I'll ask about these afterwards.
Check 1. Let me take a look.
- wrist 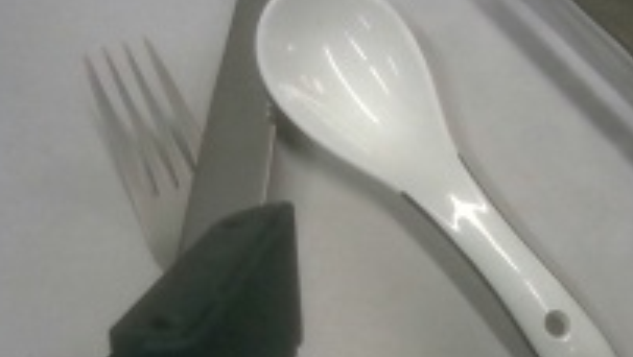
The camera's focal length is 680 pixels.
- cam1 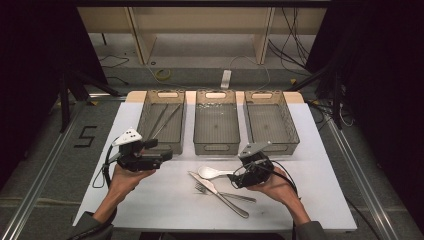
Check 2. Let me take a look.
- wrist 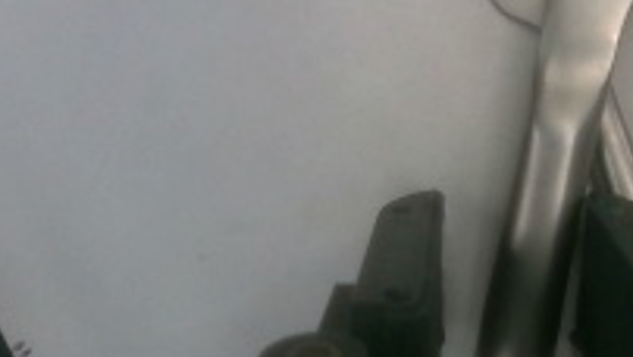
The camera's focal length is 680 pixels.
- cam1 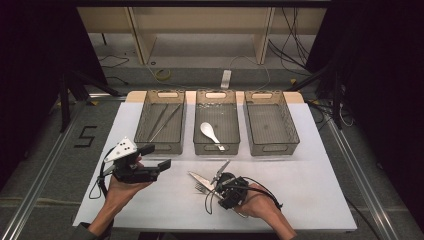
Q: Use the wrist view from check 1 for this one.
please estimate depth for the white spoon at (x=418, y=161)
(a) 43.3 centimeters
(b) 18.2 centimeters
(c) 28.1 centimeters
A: b
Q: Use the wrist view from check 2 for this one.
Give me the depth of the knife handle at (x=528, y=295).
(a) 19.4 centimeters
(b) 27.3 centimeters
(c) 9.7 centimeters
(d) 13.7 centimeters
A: c
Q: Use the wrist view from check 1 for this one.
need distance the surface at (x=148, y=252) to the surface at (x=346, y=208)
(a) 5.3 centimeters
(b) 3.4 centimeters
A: a
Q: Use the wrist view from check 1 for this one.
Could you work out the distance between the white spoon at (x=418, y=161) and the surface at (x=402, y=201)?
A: 1.2 centimeters
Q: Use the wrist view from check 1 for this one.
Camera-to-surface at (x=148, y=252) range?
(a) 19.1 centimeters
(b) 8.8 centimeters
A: a
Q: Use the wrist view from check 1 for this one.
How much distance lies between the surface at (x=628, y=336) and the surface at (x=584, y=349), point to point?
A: 1.3 centimeters
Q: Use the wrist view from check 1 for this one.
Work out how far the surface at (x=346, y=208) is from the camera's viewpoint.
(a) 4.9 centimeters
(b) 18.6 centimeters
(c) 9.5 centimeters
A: b
